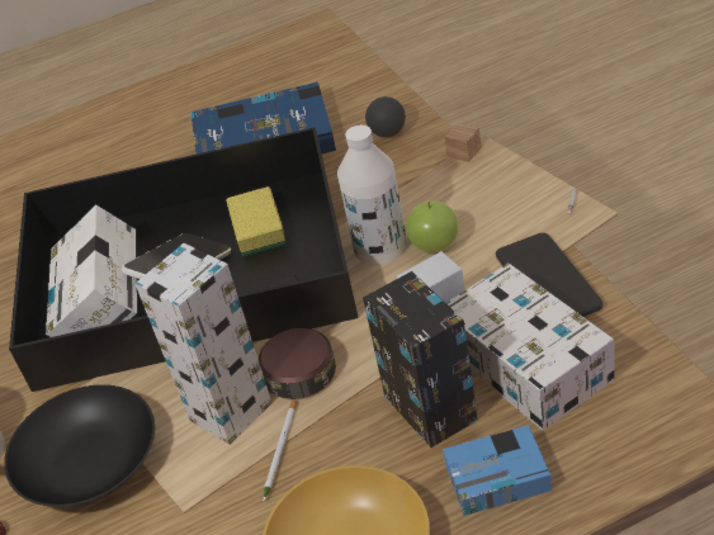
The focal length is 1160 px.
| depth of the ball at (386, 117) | 1.6m |
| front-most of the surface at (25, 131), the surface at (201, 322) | the surface at (201, 322) |
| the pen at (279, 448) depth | 1.3m |
